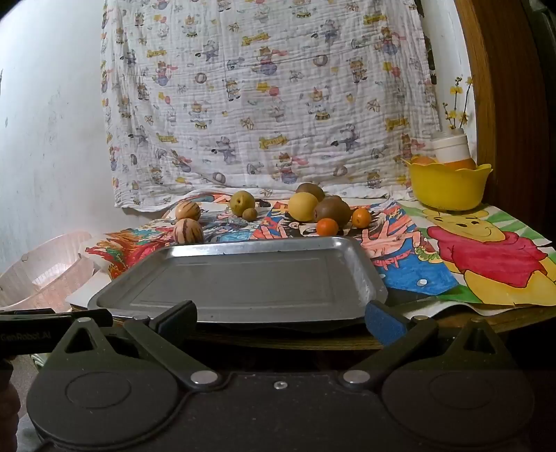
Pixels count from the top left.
Point to a printed cloth.

(264,101)

Locate a bare metal tray and estimate the distance from the camera (cm).

(243,278), 30.0cm

The yellow bowl: more than 20cm from the lens or not?

Yep.

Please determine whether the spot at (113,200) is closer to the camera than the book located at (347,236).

Book not visible.

At which pixel can you see any fruits, and how far away, in cm?

(302,207), 46.6cm

